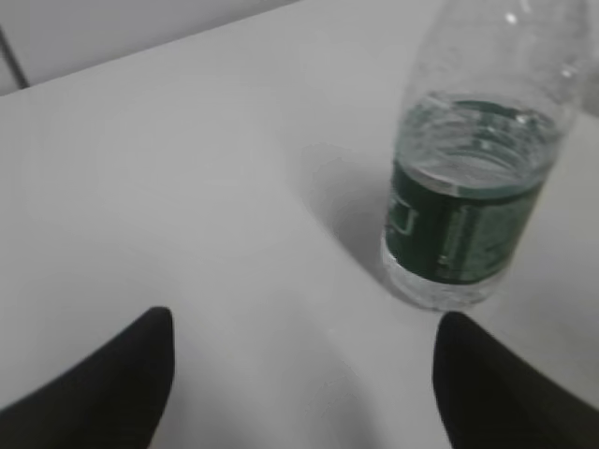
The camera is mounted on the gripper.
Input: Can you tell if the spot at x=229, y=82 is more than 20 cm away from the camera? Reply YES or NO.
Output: YES
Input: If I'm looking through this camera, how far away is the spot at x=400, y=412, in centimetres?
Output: 18.7 cm
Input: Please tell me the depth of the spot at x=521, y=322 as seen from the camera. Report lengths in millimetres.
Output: 213 mm
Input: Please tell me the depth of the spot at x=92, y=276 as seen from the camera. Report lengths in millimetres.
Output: 248 mm
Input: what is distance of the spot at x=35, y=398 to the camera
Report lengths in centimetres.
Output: 7.7 cm
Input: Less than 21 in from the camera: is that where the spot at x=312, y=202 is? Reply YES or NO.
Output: YES
